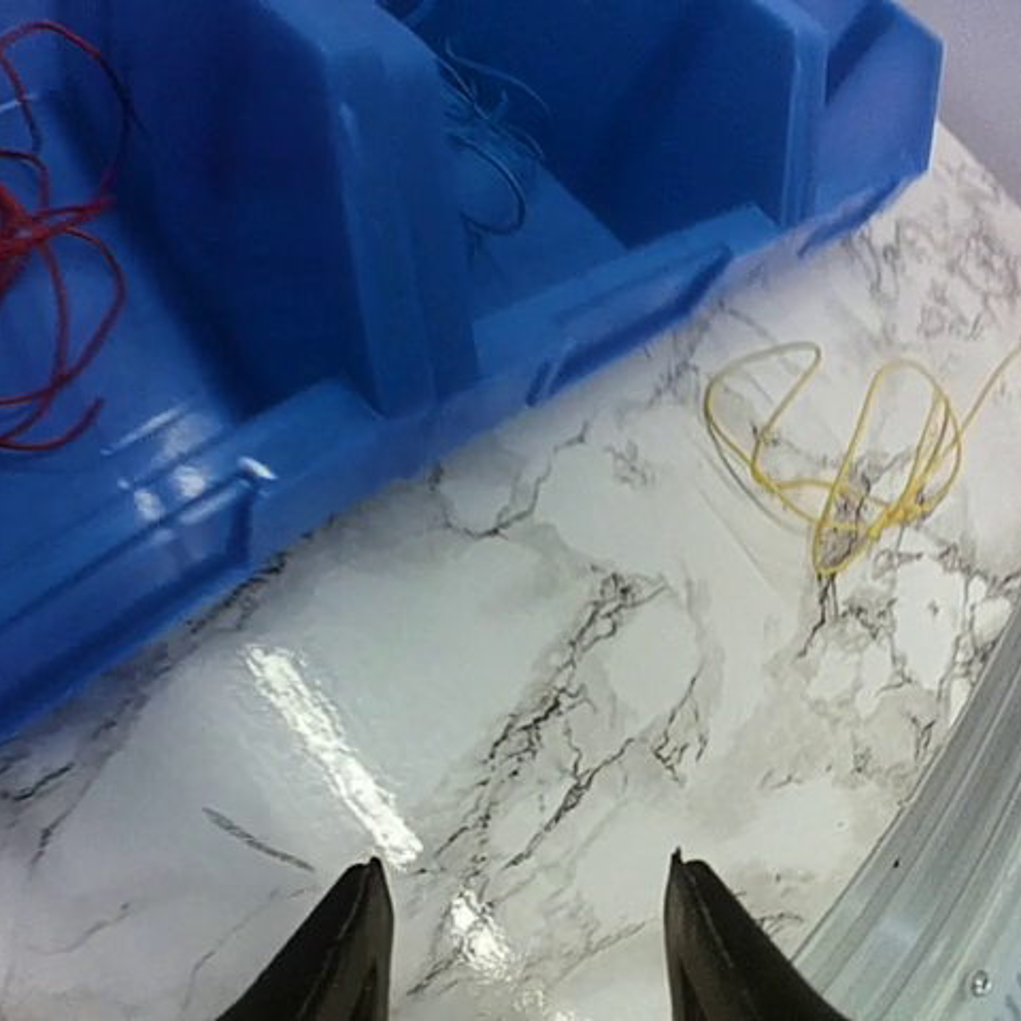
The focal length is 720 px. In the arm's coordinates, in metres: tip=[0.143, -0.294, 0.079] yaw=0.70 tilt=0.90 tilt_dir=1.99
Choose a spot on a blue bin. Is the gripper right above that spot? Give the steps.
Blue bin: pixel (330, 320)
Spot straight below the gripper: (427, 871)
Error right in the image ≈ -0.036 m
Error up in the image ≈ 0.096 m
Image right, in the arm's axes = (cos(yaw), sin(yaw)) = (cos(0.70), sin(0.70)) = (0.765, 0.644)
Image up, in the arm's axes = (-sin(yaw), cos(yaw)) = (-0.644, 0.765)
Move = error right × image right + error up × image up = -0.036 × (0.765, 0.644) + 0.096 × (-0.644, 0.765) = (-0.089, 0.050) m
Target = tip + move = (0.143, -0.294) + (-0.089, 0.050) = (0.054, -0.244) m
Length of the move = √((-0.089)² + 0.050²) = 0.102 m
Lined up (within 0.02 m)? 0.102 ≥ 0.02, so no
